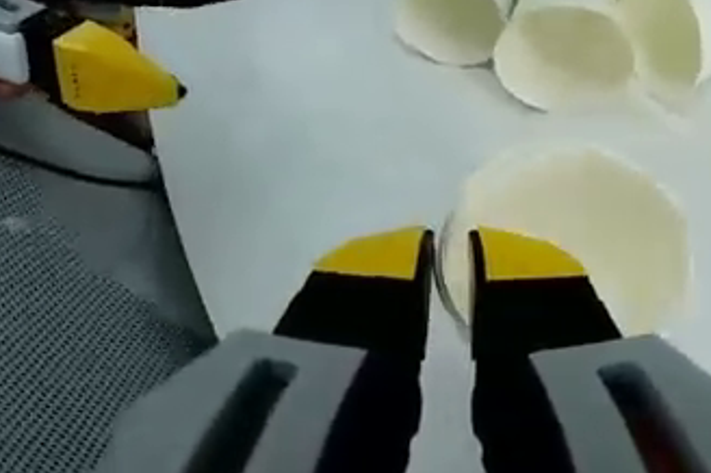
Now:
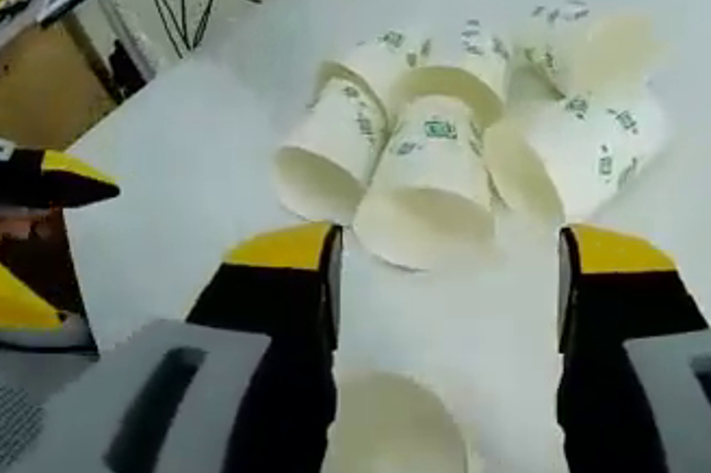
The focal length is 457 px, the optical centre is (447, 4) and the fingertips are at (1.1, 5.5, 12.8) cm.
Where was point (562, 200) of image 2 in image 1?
[701, 41]
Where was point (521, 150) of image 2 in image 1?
out of view
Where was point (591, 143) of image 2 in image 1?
out of view
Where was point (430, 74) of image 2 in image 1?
out of view
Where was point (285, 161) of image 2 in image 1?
out of view
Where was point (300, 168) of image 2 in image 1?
out of view
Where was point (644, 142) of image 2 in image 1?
out of view
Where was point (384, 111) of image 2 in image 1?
out of view
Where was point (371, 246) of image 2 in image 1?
[508, 81]
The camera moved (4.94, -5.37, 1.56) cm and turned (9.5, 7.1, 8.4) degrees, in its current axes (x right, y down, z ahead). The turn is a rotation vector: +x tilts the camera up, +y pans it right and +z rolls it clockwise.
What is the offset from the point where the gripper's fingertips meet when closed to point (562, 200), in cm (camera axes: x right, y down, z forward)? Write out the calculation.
Match in image 1: (701, 41)
Lens distortion: too large to triangulate
Estimated depth ≈ 19.1 cm
Right of the camera ≈ 5.3 cm
Down from the camera ≈ 9.0 cm
From the fingertips = (right, down, depth) - fingertips = (5.3, 9.0, 19.1) - (1.1, 5.5, 12.8) = (4.2, 3.5, 6.3) cm
Between the fingers? no
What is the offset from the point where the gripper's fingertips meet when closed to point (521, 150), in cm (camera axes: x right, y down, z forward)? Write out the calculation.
Match in image 1: out of view, so can't triangulate
Estimated depth ≈ 21.1 cm
Right of the camera ≈ 3.6 cm
Down from the camera ≈ 7.1 cm
From the fingertips = (right, down, depth) - fingertips = (3.6, 7.1, 21.1) - (1.1, 5.5, 12.8) = (2.5, 1.6, 8.3) cm
Between the fingers? no
